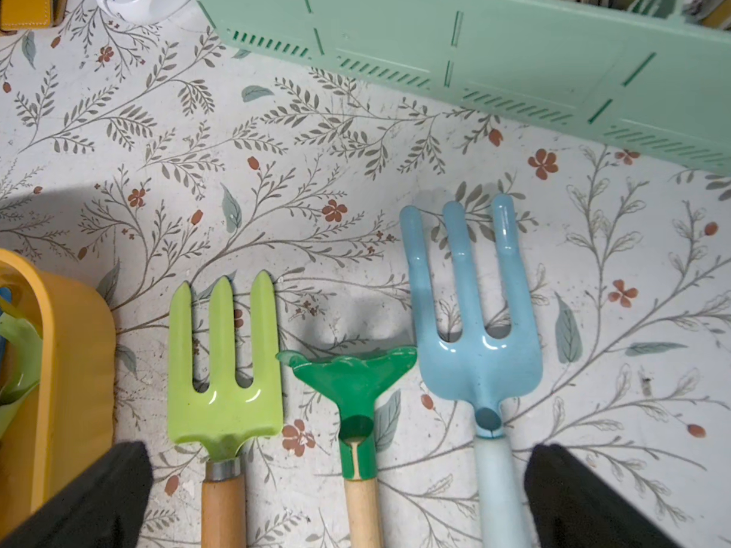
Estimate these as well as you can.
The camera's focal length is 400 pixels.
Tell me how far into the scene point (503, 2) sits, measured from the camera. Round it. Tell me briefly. The picture puts point (503, 2) at a depth of 0.17 meters.
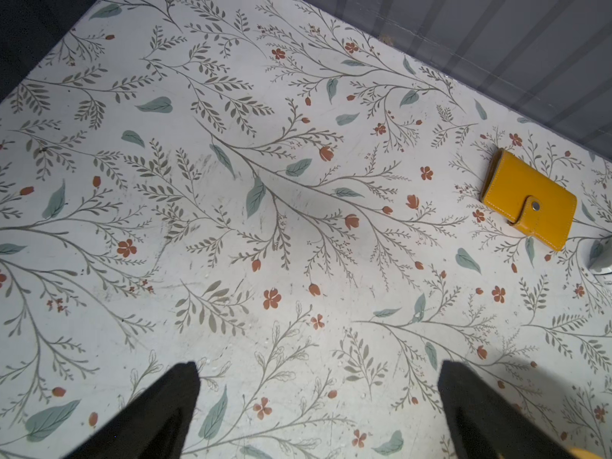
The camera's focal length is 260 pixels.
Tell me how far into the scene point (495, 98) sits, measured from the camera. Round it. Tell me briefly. The picture puts point (495, 98) at a depth of 0.37 meters.
